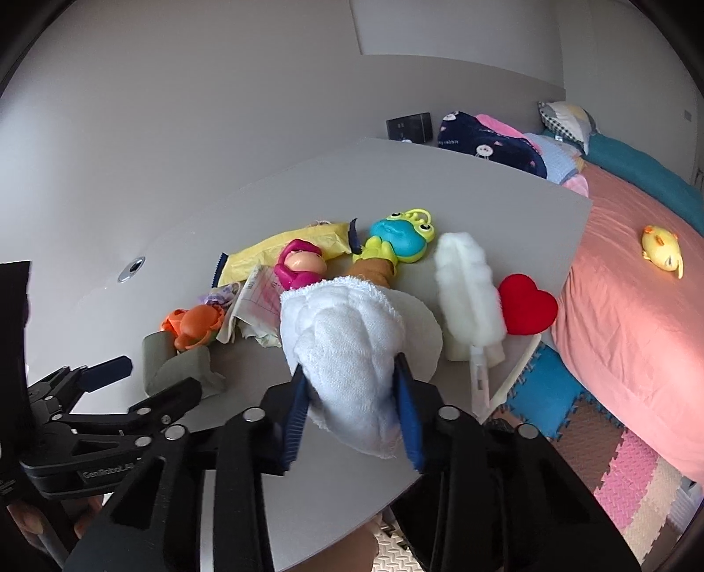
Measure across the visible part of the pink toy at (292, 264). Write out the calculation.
Actual size ≈ 3.8 cm
Edge pixels: (274, 271), (322, 255)
Size in pixels = √((322 − 274)² + (271 − 255)²) = 51 px
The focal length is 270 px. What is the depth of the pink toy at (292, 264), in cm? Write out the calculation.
Distance = focal length × actual size / size in pixels = 270 × 3.8 / 51 = 20.1 cm
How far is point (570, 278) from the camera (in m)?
0.591
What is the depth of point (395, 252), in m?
0.217
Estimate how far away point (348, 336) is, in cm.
10.3
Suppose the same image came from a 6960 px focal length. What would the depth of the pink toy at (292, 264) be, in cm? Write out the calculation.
Distance = focal length × actual size / size in pixels = 6960 × 3.8 / 51 = 518.6 cm
